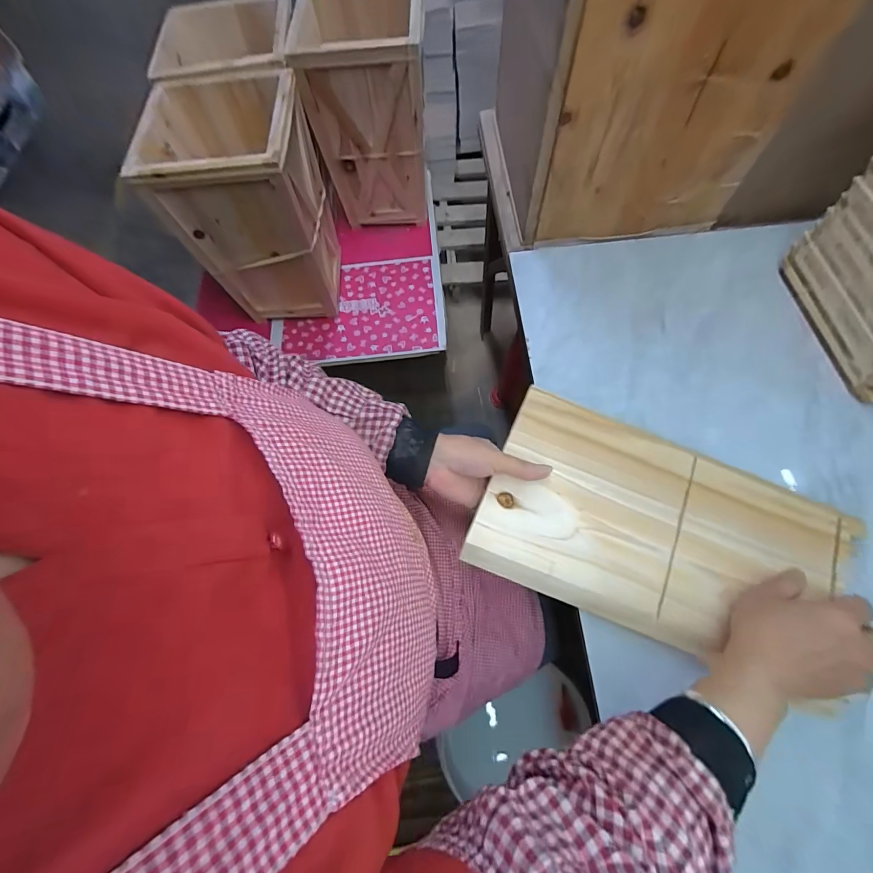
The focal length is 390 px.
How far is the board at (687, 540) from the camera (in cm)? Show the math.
Edges: (505, 444), (842, 586)
True size ≈ 39.5 cm
Size in the image = √((842 - 505)² + (586 - 444)²) = 366 px
Distance = focal length · true size / size in the image = 390 · 39.5 / 366 = 42.1 cm
